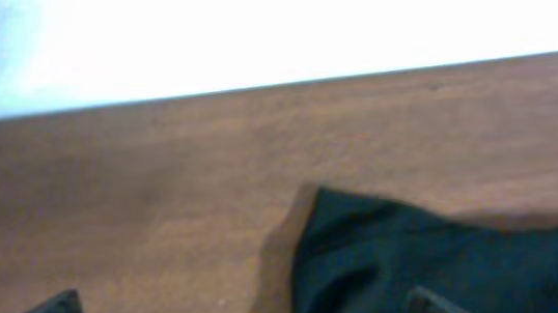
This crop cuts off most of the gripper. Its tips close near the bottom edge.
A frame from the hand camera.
the dark fabric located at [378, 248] forward offset from the gripper tips along the gripper's axis = 0.093 meters
lateral correction for the dark fabric = 0.079 meters to the right
